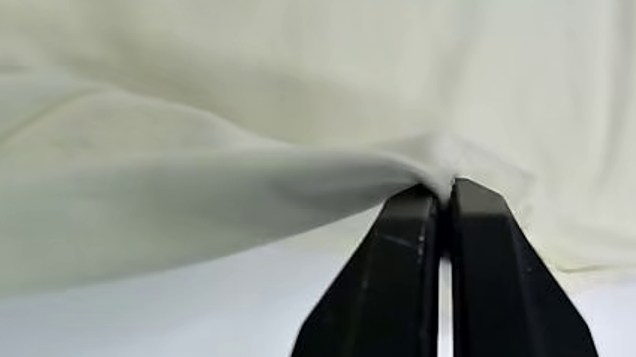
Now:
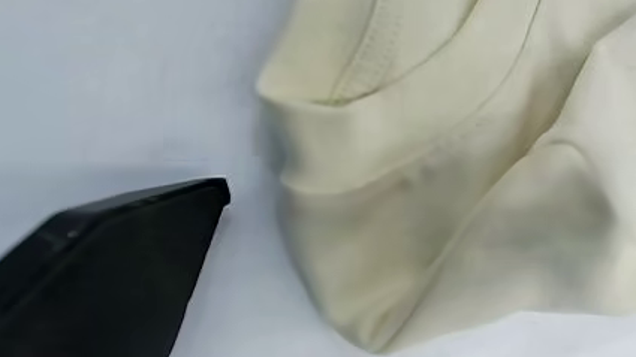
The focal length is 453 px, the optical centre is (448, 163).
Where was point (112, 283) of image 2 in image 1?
on the gripper
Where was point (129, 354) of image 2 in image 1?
on the gripper
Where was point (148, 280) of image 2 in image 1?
on the gripper
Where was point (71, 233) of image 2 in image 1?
on the gripper
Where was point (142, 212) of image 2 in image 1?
on the gripper
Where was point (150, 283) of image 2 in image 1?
on the gripper
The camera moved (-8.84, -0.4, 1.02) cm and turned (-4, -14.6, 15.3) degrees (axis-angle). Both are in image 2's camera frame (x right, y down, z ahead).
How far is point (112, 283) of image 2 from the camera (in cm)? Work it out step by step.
Match in image 1: it moves with the camera, so can't triangulate
Estimated depth ≈ 6.6 cm
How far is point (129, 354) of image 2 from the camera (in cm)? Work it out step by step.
Match in image 1: it moves with the camera, so can't triangulate
Estimated depth ≈ 7.1 cm
